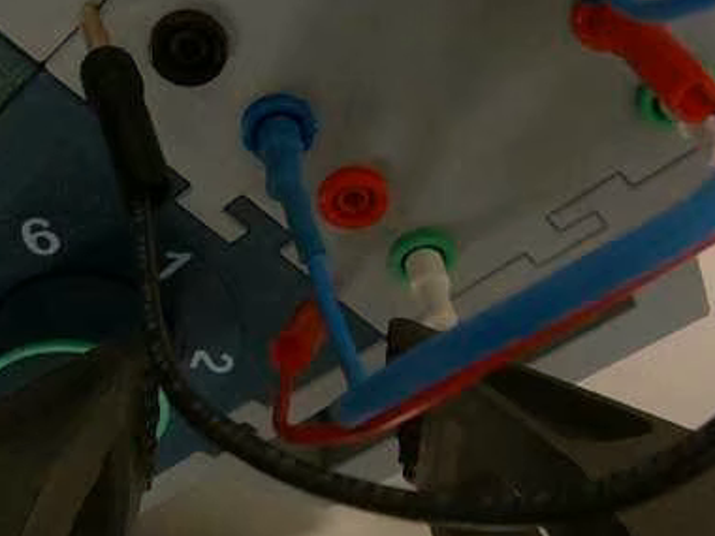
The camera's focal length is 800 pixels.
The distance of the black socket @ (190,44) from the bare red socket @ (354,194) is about 0.046 m.
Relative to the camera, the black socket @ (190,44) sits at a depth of 0.133 m.
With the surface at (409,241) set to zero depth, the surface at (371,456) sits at 0.055 m.
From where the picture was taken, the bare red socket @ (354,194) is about 0.161 m away.
